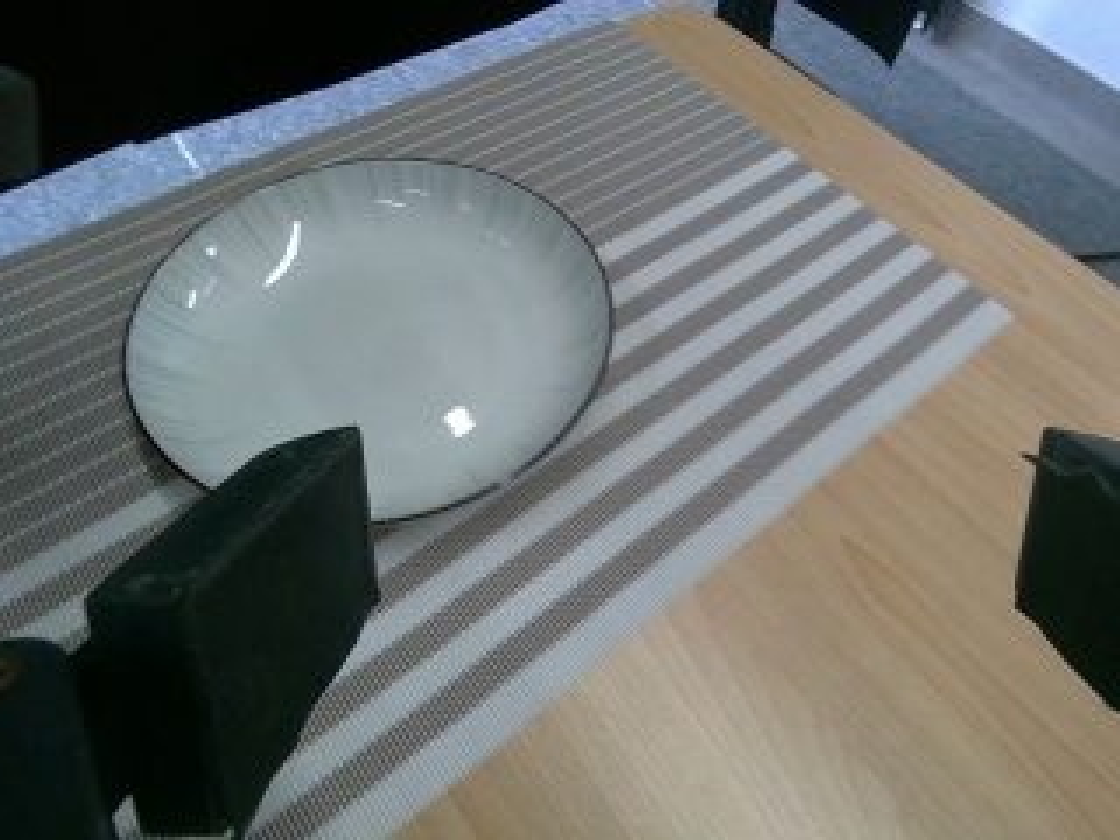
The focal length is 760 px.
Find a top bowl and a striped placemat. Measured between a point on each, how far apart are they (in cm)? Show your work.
Top bowl: pixel (379, 302), depth ≈ 32.4 cm
Striped placemat: pixel (796, 320), depth ≈ 34.2 cm
Difference across the image ≈ 18.2 cm
Depth difference = 34.2 - 32.4 = 1.8 cm
Straight-line distance = √(difference across the image² + depth difference²) = √(18.2² + 1.8²) = 18.3 cm
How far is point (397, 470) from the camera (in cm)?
28.4
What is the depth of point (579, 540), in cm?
27.6
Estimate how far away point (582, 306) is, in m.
0.309
